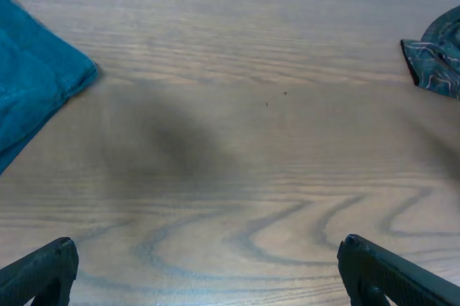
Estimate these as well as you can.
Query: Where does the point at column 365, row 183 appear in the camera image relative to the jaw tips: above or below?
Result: above
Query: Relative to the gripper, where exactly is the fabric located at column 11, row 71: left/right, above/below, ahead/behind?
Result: 20.7 cm to the left, 2.3 cm up, 22.4 cm forward
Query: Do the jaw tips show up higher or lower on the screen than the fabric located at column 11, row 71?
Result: lower
